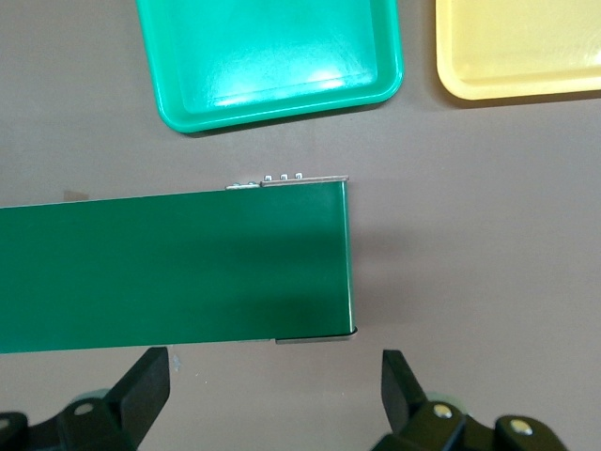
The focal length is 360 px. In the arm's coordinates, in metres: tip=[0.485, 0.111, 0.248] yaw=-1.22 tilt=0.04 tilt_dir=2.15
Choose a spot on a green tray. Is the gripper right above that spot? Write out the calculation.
Green tray: at (232, 61)
Spot straight below the gripper: (297, 265)
Error right in the picture: about -0.070 m
Error up in the picture: about 0.207 m
Picture right, in the arm's axes = (cos(yaw), sin(yaw)) = (cos(-1.22), sin(-1.22)) = (0.344, -0.939)
Picture up, in the arm's axes = (-sin(yaw), cos(yaw)) = (0.939, 0.344)
Move = error right * picture right + error up * picture up = -0.070 * (0.344, -0.939) + 0.207 * (0.939, 0.344) = (0.170, 0.137) m
Goal = tip + move = (0.485, 0.111) + (0.170, 0.137) = (0.655, 0.248) m
Length of the move = sqrt(0.170^2 + 0.137^2) = 0.218 m
Lined up (within 0.02 m)? 0.218 >= 0.02, so no
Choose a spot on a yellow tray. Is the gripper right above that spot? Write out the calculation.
Yellow tray: at (500, 47)
Spot straight below the gripper: (297, 265)
Error right in the picture: about 0.209 m
Error up in the picture: about 0.214 m
Picture right, in the arm's axes = (cos(yaw), sin(yaw)) = (cos(-1.22), sin(-1.22)) = (0.344, -0.939)
Picture up, in the arm's axes = (-sin(yaw), cos(yaw)) = (0.939, 0.344)
Move = error right * picture right + error up * picture up = 0.209 * (0.344, -0.939) + 0.214 * (0.939, 0.344) = (0.273, -0.123) m
Goal = tip + move = (0.485, 0.111) + (0.273, -0.123) = (0.758, -0.012) m
Length of the move = sqrt(0.273^2 + (-0.123)^2) = 0.299 m
Lined up (within 0.02 m)? 0.299 >= 0.02, so no
